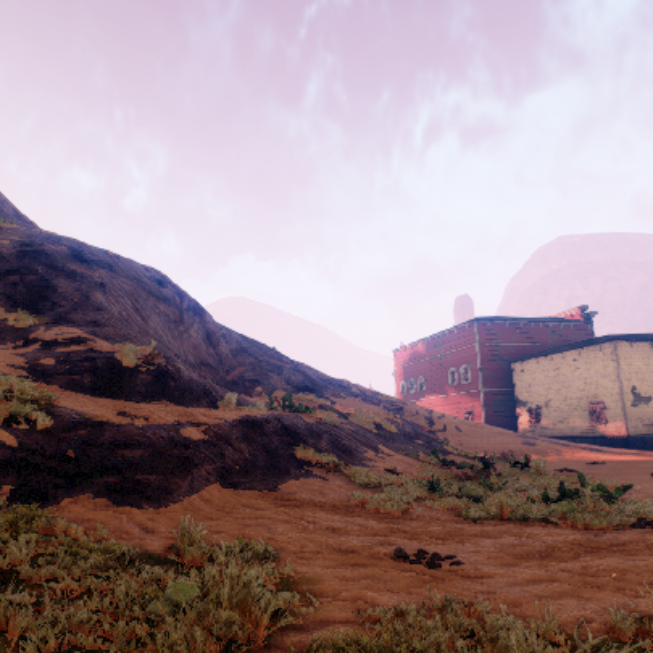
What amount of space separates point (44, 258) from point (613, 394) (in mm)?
34771

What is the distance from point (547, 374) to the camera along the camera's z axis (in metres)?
41.6

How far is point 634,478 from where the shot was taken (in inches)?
543

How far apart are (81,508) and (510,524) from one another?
5213 mm

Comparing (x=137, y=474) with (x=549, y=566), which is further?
(x=137, y=474)

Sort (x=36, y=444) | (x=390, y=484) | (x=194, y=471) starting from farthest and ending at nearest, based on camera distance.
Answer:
(x=390, y=484) → (x=194, y=471) → (x=36, y=444)

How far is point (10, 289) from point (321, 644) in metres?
14.3

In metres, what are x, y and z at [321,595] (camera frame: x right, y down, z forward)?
(-0.05, 1.96, 3.65)

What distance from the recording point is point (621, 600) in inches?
147

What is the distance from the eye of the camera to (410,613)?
10.4 ft

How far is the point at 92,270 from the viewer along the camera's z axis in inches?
741

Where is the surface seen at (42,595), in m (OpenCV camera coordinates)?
(-1.82, 1.73, 3.02)

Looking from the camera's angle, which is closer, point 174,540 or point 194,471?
point 174,540

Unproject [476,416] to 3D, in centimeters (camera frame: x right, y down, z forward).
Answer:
(1265, 801, 4616)

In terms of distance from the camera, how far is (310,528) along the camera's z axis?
19.3 feet

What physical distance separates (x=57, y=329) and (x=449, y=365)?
42.6 meters

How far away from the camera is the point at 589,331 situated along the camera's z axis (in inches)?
1990

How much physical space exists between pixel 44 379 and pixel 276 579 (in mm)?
7450

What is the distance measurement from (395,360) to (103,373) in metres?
52.2

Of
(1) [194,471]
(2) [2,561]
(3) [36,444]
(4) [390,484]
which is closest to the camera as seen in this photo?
(2) [2,561]

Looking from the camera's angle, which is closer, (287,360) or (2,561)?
(2,561)

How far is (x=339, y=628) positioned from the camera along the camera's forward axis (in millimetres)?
3042

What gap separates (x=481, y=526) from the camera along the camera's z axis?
6.64m
